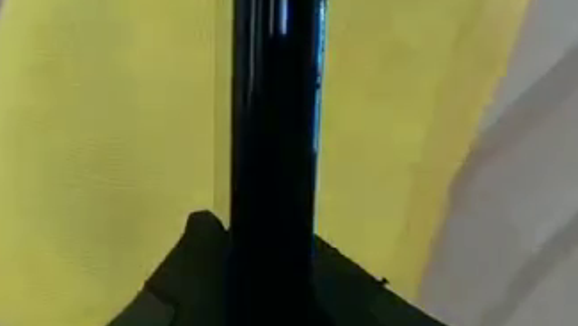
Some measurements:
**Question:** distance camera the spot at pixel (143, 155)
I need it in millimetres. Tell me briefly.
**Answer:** 182 mm, roughly.

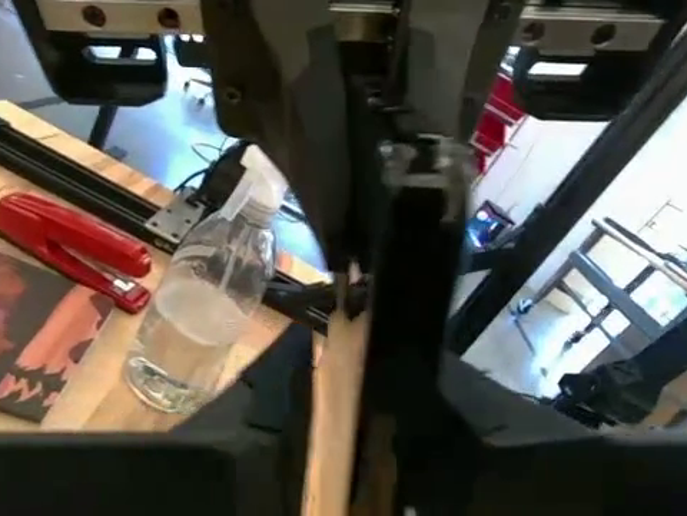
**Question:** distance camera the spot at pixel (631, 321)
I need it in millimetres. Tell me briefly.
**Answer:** 3551 mm, roughly.

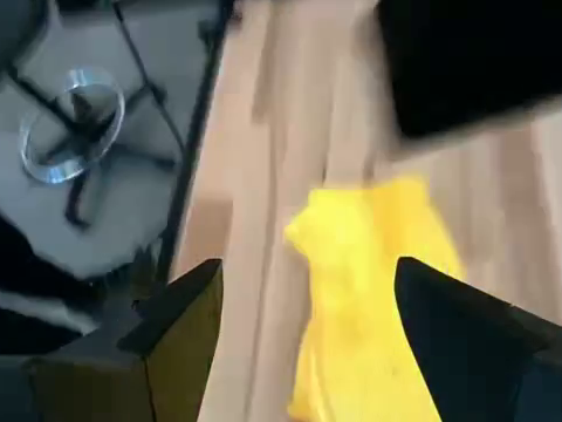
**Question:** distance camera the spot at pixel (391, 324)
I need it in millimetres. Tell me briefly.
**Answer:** 282 mm, roughly.

